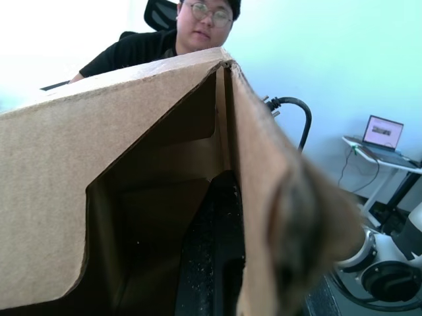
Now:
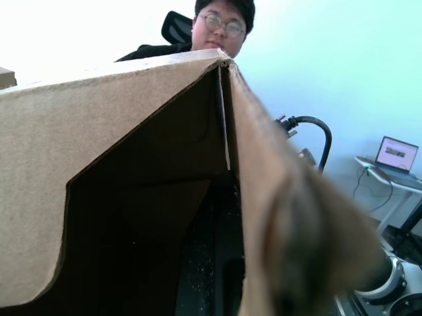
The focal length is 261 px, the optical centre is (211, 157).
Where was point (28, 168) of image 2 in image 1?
moved
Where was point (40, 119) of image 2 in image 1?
moved
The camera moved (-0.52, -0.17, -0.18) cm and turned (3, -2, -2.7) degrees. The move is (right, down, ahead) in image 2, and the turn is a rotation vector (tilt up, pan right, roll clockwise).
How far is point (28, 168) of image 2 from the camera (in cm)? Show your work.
Same point in image 1: it moved, so can't triangulate
Depth by eye ≈ 5.3 cm
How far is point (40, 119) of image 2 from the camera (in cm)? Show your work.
Same point in image 1: it moved, so can't triangulate
Depth by eye ≈ 5.3 cm
